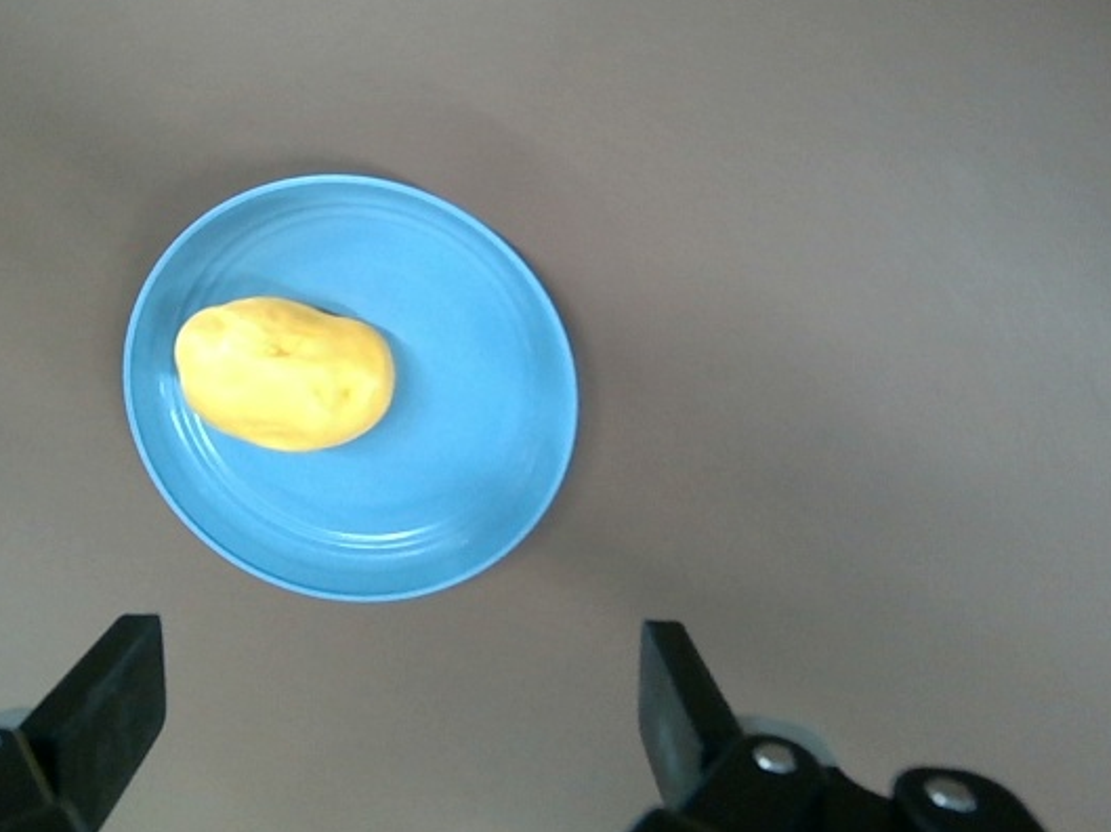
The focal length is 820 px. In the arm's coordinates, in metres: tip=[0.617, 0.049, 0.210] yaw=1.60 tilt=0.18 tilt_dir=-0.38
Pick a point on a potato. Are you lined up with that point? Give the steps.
Potato: at (286, 375)
Spot straight below the gripper: (467, 348)
Error right in the picture ≈ -0.068 m
Error up in the picture ≈ 0.002 m
Picture right, in the arm's axes = (cos(yaw), sin(yaw)) = (cos(1.60), sin(1.60)) = (-0.029, 1.000)
Picture up, in the arm's axes = (-sin(yaw), cos(yaw)) = (-1.000, -0.029)
Move = error right × picture right + error up × picture up = -0.068 × (-0.029, 1.000) + 0.002 × (-1.000, -0.029) = (0.000, -0.068) m
Target = tip + move = (0.617, 0.049) + (0.000, -0.068) = (0.617, -0.019) m
Length of the move = √(0.000² + (-0.068)²) = 0.068 m
Lined up (within 0.02 m)? 0.068 ≥ 0.02, so no
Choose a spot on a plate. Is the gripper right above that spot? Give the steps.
Plate: at (467, 410)
Spot straight below the gripper: (467, 348)
Error right in the picture ≈ 0.000 m
Error up in the picture ≈ -0.029 m
Picture right, in the arm's axes = (cos(yaw), sin(yaw)) = (cos(1.60), sin(1.60)) = (-0.029, 1.000)
Picture up, in the arm's axes = (-sin(yaw), cos(yaw)) = (-1.000, -0.029)
Move = error right × picture right + error up × picture up = 0.000 × (-0.029, 1.000) + (-0.029) × (-1.000, -0.029) = (0.029, 0.001) m
Target = tip + move = (0.617, 0.049) + (0.029, 0.001) = (0.646, 0.050) m
Length of the move = √(0.029² + 0.001²) = 0.029 m
Lined up (within 0.02 m)? 0.029 ≥ 0.02, so no
